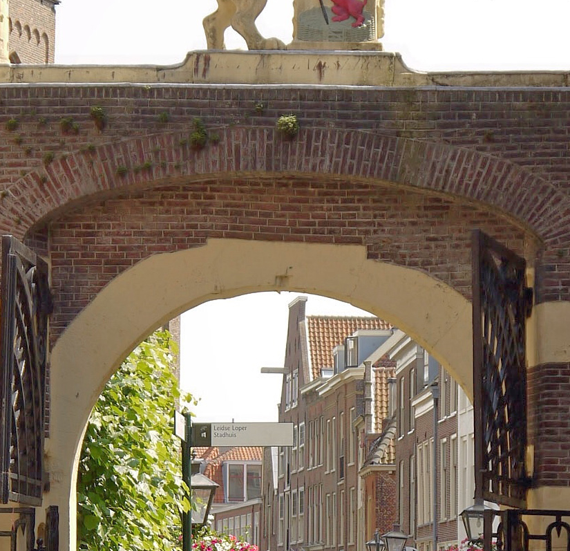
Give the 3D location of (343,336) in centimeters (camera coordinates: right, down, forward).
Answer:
(244, 253, 7928)

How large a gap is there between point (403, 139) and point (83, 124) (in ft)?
6.88

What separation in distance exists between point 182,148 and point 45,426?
2044 mm

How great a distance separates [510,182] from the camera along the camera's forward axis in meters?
12.5

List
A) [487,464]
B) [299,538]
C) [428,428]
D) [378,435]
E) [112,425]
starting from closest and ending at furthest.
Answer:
[487,464]
[112,425]
[428,428]
[378,435]
[299,538]

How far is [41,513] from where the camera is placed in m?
12.5

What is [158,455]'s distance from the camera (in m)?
16.3

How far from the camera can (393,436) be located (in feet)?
192

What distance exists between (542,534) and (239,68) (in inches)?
145

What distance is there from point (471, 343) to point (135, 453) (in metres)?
4.37

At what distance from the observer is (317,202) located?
13.0m

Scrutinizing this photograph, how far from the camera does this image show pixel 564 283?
41.0 ft

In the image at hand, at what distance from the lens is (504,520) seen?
11.8 metres

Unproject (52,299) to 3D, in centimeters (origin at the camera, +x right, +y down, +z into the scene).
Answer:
(-156, 16, 1278)

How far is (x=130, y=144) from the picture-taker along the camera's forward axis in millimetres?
12490

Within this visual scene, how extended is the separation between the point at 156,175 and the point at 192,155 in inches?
10.7

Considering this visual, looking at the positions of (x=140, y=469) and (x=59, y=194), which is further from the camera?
(x=140, y=469)

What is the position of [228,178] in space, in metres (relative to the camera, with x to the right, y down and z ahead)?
(-0.38, -0.65, 12.80)

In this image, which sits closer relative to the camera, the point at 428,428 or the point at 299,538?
the point at 428,428

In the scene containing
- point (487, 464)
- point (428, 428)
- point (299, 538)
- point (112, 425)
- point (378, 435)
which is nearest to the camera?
point (487, 464)

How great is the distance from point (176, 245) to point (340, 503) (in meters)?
56.9

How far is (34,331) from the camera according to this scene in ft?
39.6
